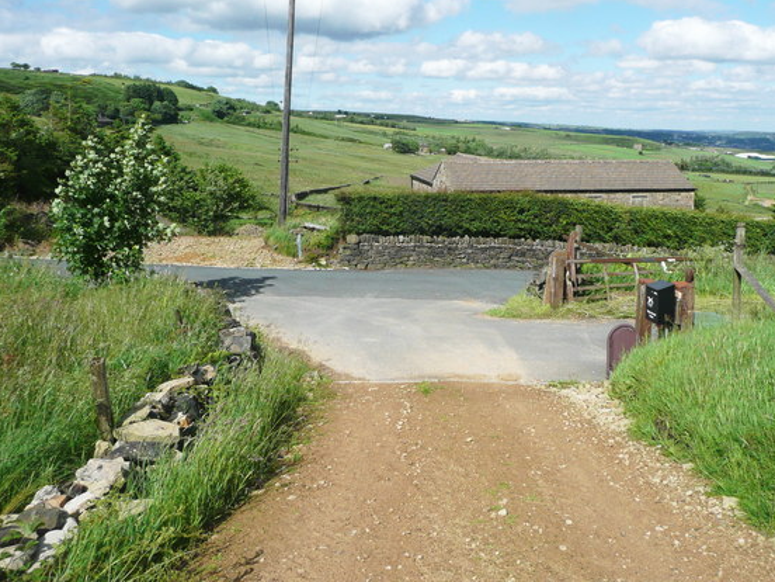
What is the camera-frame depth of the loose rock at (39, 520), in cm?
484.0
